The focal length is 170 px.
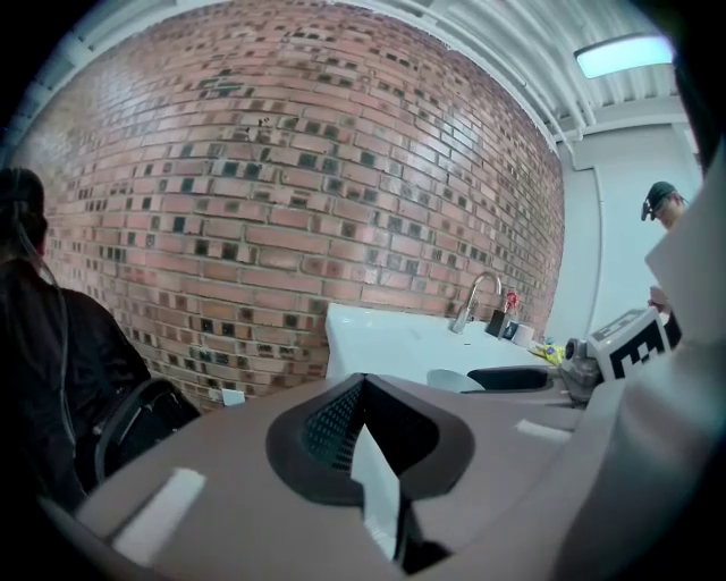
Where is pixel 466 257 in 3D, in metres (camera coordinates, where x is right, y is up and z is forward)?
(0.437, 0.132, 0.635)

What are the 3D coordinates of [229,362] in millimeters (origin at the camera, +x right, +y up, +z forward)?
(-445, -251, 470)

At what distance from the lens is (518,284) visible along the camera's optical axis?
31.33 inches

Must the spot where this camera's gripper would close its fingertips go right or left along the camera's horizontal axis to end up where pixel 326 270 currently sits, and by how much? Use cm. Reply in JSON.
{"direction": "left", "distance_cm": 11.2}

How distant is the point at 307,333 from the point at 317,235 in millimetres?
303

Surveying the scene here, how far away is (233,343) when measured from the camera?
46.3cm

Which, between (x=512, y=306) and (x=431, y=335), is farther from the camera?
(x=512, y=306)

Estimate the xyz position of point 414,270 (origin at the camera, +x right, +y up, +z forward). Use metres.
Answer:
(0.188, 0.064, 0.580)

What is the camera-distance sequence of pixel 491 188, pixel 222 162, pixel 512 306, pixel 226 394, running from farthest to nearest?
1. pixel 512 306
2. pixel 491 188
3. pixel 226 394
4. pixel 222 162

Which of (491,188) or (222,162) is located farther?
(491,188)

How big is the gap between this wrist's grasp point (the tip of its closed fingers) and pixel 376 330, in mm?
389

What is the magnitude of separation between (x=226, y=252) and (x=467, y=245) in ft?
2.813

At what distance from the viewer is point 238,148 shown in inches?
13.87

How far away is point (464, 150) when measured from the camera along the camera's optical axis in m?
0.541

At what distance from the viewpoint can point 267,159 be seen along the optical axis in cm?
38.6

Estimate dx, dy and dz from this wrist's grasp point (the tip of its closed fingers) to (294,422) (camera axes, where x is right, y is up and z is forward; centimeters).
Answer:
(-3.3, 0.2, -5.7)

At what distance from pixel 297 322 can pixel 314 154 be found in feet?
1.685

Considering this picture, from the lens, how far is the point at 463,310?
0.598m

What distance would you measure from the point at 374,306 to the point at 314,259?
24.8cm

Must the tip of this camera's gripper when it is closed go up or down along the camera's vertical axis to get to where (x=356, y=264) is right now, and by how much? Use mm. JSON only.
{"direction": "up", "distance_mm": 127}

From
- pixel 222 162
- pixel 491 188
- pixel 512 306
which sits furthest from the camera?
pixel 512 306

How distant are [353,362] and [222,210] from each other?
530 millimetres

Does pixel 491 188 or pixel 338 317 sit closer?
pixel 338 317

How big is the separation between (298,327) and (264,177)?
0.459 meters

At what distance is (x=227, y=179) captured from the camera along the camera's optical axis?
36.7 cm

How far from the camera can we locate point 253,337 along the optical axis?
479 mm

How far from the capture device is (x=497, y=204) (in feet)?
2.096
